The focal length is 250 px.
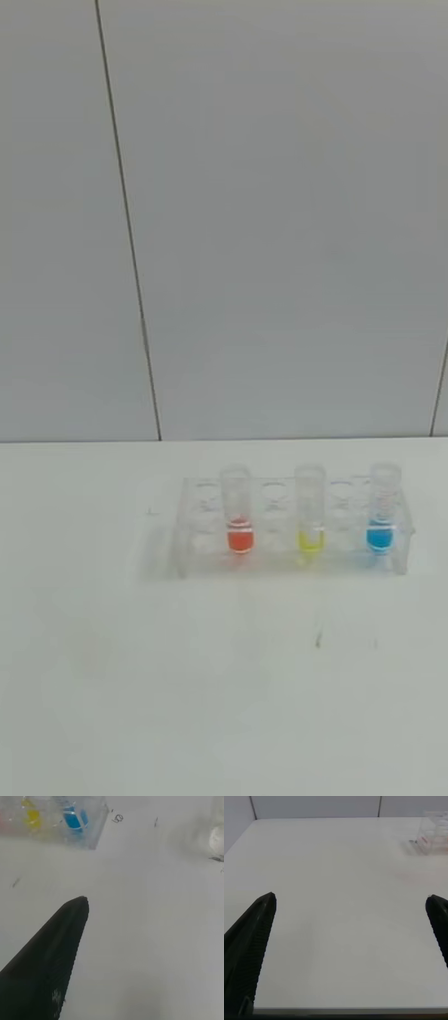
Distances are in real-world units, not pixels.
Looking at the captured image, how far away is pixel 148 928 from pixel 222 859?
150mm

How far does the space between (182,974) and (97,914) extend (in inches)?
5.37

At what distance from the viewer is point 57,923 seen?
9.9cm

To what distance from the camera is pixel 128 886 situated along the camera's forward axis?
0.350 m

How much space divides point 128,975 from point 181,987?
0.065 metres

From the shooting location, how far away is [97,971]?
1.003 ft

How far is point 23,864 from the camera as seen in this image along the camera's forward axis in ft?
1.325

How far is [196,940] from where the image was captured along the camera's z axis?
295 mm

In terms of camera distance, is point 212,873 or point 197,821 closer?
point 212,873

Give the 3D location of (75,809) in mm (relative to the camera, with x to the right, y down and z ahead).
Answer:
(-46, -132, 349)

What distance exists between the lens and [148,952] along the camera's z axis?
30.2 centimetres

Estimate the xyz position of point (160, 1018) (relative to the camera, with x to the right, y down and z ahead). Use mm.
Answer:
(55, 125, 265)

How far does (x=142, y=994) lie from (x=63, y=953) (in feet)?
0.703

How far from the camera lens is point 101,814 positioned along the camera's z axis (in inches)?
16.21

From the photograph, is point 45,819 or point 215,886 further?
point 45,819

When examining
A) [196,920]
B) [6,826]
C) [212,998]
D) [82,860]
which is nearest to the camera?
[212,998]

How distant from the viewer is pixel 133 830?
39.2 cm

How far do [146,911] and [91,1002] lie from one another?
5.17 inches

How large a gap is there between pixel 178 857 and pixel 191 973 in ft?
0.559

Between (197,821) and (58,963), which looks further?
(197,821)

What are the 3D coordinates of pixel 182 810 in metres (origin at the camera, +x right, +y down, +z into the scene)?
(0.115, -0.159, 0.391)

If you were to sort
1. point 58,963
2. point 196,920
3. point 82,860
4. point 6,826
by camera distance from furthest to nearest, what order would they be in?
point 6,826
point 82,860
point 196,920
point 58,963

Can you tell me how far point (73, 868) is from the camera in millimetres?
381
